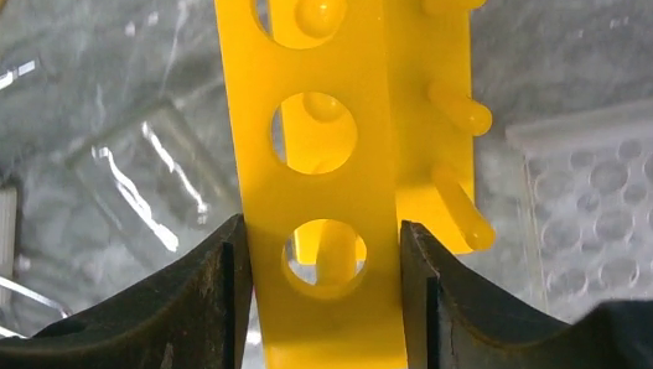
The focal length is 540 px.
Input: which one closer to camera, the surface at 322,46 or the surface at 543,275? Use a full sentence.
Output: When the surface at 322,46 and the surface at 543,275 are compared by distance to the camera, the closer is the surface at 322,46.
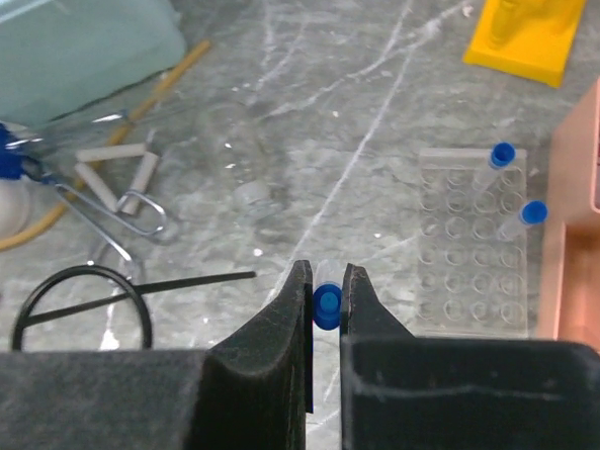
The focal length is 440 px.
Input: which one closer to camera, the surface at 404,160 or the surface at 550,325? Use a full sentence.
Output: When the surface at 404,160 and the surface at 550,325 are compared by distance to the camera, the closer is the surface at 550,325.
